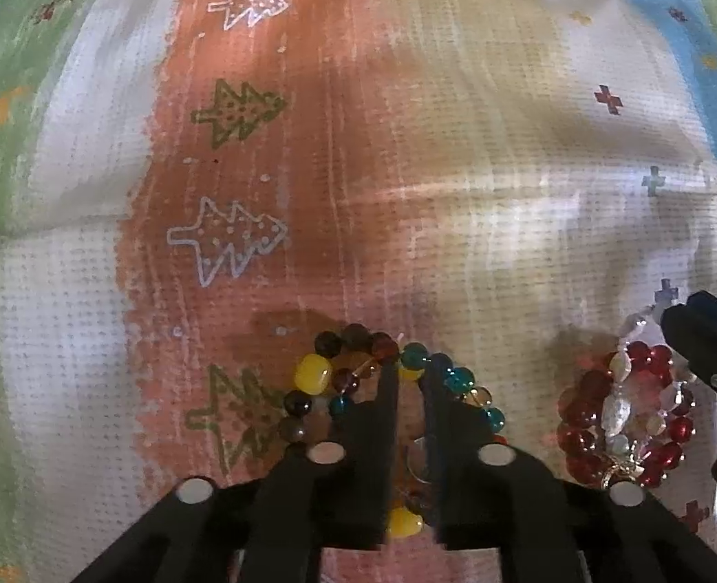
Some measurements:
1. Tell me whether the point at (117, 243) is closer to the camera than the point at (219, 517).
No.
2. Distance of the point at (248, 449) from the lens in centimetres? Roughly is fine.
14 centimeters.
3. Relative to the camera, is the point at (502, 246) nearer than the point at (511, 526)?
No.
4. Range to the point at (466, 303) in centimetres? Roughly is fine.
16 centimeters.
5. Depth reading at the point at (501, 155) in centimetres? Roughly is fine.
16 centimeters.
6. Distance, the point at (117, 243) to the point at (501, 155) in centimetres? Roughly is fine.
16 centimeters.
